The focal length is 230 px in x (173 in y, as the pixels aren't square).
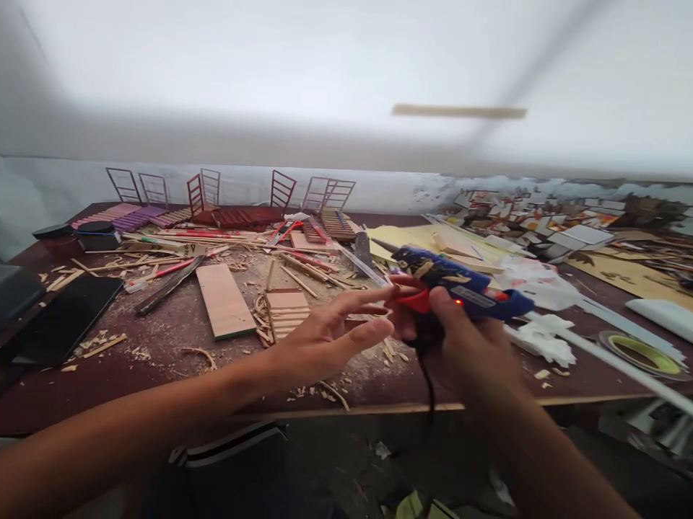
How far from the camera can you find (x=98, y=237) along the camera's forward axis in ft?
0.966

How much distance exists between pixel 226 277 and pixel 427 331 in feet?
0.897

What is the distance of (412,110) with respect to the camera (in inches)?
23.08

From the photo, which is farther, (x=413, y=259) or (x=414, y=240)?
(x=414, y=240)

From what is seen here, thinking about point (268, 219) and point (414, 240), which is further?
point (414, 240)

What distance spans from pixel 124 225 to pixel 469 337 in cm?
58.9

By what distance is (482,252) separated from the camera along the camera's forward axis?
2.354ft

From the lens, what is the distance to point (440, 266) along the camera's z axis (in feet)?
0.732

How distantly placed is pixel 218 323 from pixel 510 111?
83.1 cm

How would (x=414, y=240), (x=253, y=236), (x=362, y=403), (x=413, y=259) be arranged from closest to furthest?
1. (x=413, y=259)
2. (x=362, y=403)
3. (x=253, y=236)
4. (x=414, y=240)

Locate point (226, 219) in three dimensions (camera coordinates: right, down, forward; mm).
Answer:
(-256, -117, 460)

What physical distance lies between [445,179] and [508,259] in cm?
38.1

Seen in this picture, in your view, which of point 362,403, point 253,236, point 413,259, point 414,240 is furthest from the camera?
point 414,240

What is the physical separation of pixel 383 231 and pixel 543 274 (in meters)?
0.293

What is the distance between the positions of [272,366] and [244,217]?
1.380 feet

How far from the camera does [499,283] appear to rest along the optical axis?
584 mm

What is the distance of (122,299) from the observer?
25.4cm

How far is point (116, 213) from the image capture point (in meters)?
0.395

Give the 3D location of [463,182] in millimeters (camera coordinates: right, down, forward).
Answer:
(319, -307, 859)

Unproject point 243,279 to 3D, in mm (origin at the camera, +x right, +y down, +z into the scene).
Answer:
(-171, 46, 371)

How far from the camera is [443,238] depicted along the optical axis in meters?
0.718

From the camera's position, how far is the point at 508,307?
22.7 centimetres

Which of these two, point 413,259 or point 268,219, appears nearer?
point 413,259
